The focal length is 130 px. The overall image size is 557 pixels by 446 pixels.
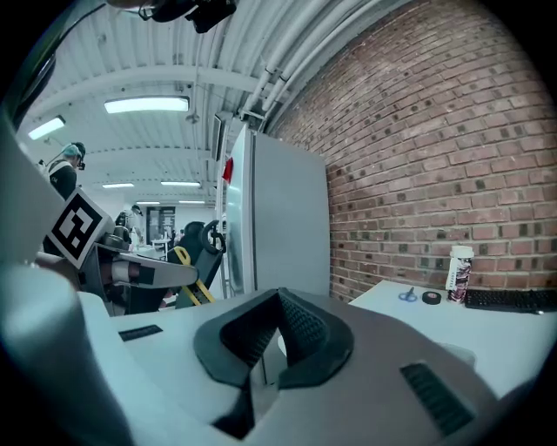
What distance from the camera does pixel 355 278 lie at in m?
0.665

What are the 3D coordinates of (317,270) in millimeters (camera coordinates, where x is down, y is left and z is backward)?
(263, -213, -701)

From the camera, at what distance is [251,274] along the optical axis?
511 mm

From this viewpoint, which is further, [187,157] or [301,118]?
[187,157]

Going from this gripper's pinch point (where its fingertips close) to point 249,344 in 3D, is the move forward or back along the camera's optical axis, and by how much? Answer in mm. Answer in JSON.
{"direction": "back", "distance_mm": 39}

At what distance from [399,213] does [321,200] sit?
0.411 meters

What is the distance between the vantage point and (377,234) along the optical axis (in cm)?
56.9

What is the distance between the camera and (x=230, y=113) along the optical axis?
1562mm

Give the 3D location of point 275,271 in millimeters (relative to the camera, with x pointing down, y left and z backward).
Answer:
(213, 17, -568)

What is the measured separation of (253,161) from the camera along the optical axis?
54.7 centimetres

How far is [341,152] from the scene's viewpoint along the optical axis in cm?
73.6

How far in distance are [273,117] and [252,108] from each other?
1.190 feet

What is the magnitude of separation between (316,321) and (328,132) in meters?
1.088

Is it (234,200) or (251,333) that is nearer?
(251,333)

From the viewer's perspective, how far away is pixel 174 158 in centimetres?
233.5

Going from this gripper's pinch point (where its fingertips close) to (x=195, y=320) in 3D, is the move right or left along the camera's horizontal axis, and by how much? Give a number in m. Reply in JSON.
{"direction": "left", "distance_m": 0.038}

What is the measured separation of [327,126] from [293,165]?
517 mm

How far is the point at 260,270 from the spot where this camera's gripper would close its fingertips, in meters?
0.455

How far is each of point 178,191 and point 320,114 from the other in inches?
155.49

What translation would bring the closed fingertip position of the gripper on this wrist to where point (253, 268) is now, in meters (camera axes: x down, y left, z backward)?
(0.133, 0.098, -0.415)

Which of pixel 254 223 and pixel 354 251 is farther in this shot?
pixel 354 251

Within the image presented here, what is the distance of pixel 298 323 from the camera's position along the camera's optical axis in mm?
76

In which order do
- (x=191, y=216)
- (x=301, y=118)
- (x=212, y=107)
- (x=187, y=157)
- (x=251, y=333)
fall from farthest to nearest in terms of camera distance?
(x=191, y=216) > (x=187, y=157) > (x=212, y=107) > (x=301, y=118) > (x=251, y=333)

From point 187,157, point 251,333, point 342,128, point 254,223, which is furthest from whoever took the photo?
point 187,157

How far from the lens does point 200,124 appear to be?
1.774 meters

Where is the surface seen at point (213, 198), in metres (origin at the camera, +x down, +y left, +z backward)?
(-0.762, 1.961, -3.670)

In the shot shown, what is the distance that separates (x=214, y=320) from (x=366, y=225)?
75.3cm
